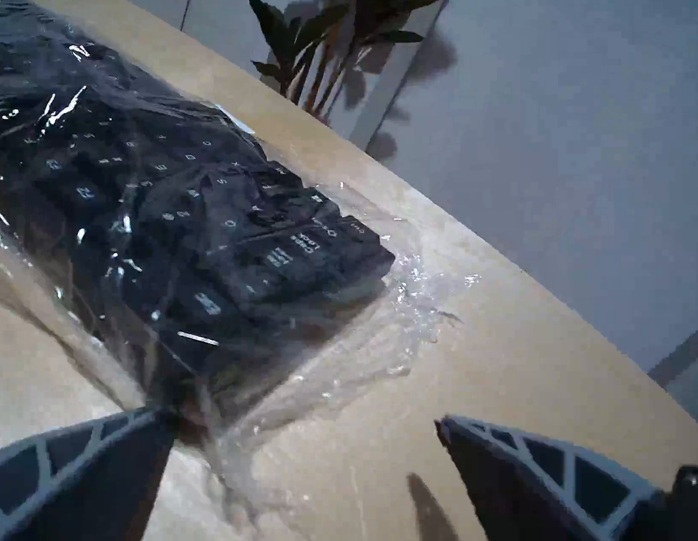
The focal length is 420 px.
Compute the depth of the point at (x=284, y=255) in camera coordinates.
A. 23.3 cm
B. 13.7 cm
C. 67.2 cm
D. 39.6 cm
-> B. 13.7 cm
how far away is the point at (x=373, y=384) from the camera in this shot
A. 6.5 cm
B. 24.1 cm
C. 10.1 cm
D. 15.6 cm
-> D. 15.6 cm
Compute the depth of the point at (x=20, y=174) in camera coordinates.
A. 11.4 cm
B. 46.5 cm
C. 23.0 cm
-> A. 11.4 cm
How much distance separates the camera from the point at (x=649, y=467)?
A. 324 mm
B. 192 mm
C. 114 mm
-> B. 192 mm
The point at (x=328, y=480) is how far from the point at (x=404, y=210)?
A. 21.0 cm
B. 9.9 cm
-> A. 21.0 cm
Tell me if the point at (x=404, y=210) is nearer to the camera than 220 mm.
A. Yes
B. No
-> B. No
